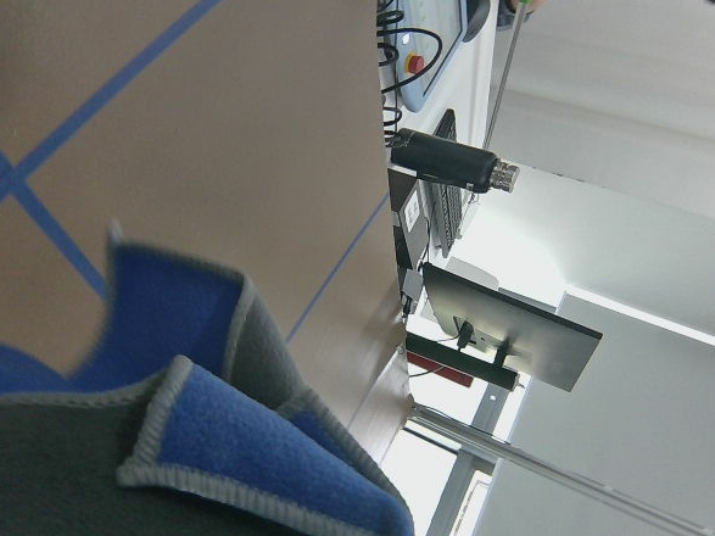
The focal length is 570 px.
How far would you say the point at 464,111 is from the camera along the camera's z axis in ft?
4.35

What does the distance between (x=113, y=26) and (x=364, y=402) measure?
86.6 centimetres

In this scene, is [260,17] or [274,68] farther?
[274,68]

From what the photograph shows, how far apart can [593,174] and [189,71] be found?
2167 mm

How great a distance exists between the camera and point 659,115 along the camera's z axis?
89.41 inches

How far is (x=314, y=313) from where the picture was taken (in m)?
0.74

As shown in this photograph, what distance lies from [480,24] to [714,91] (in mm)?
1496

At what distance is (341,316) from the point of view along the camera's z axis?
82.7cm

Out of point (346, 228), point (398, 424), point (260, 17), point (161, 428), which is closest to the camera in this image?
point (161, 428)

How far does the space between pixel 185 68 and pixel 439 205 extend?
965 millimetres

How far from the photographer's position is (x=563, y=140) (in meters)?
2.37

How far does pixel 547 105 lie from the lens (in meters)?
2.47

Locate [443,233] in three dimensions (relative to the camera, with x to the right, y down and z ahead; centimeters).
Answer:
(22.0, -8.8, 144.4)

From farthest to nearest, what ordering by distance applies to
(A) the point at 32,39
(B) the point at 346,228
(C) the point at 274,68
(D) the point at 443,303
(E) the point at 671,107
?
(E) the point at 671,107, (D) the point at 443,303, (B) the point at 346,228, (C) the point at 274,68, (A) the point at 32,39

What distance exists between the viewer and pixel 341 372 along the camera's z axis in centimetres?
90.8

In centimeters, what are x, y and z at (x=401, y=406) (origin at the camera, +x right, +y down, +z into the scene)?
(10.7, 33.7, 137.6)

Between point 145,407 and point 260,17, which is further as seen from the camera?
point 260,17

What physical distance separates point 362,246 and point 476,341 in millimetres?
524

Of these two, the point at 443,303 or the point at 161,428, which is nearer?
the point at 161,428

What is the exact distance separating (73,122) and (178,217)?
0.12 metres

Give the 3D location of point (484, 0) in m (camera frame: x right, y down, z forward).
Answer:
(0.245, -0.518, 1.104)

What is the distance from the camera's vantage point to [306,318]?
724 millimetres

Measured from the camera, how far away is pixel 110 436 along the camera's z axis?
0.14 m
